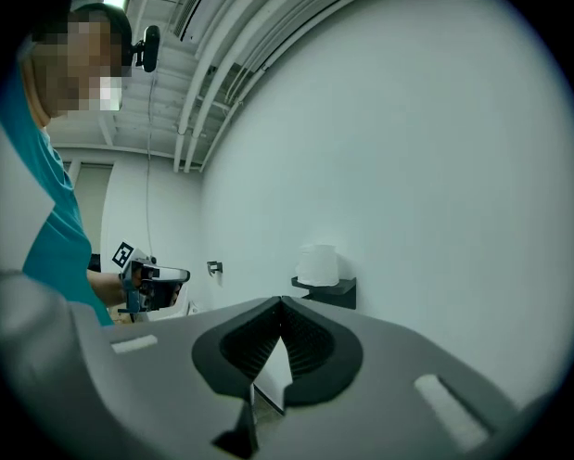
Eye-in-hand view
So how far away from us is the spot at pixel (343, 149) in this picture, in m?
approx. 0.383 m
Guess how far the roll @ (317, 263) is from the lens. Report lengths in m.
approx. 0.328 m
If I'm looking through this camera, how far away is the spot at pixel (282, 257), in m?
approx. 0.567 m
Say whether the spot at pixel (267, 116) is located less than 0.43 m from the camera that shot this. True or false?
false
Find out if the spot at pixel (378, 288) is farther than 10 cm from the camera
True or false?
true
